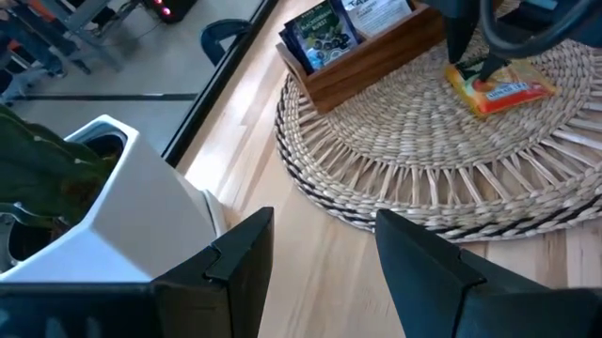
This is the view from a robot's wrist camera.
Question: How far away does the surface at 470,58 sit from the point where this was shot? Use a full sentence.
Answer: Measured from the camera, the surface at 470,58 is 300 mm away.

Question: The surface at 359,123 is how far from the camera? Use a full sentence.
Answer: In camera coordinates, the surface at 359,123 has a depth of 322 mm.

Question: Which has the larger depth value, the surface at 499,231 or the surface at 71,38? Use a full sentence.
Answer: Of the pair the surface at 499,231 and the surface at 71,38, the one farther out is the surface at 71,38.

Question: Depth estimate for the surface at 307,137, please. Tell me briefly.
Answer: The scene depth at the surface at 307,137 is 344 mm.

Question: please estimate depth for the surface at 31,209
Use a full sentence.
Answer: Seen from the camera, the surface at 31,209 lies at a depth of 194 mm.

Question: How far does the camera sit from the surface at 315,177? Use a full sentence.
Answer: Judging by eye, the surface at 315,177 is 308 mm from the camera.

